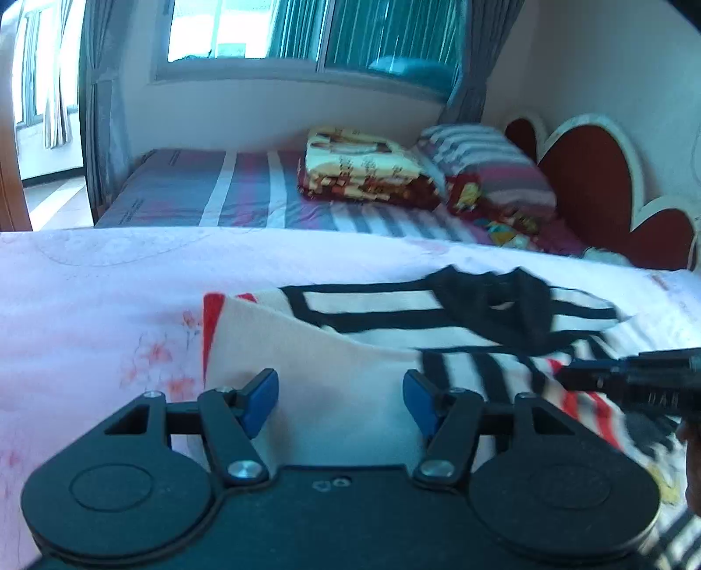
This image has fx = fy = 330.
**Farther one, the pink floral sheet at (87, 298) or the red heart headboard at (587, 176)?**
red heart headboard

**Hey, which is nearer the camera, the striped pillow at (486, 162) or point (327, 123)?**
striped pillow at (486, 162)

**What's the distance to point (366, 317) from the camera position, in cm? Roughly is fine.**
23

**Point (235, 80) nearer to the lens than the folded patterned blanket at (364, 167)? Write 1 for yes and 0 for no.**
0

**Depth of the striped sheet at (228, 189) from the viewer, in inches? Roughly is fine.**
42

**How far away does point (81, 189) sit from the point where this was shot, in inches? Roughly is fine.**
78

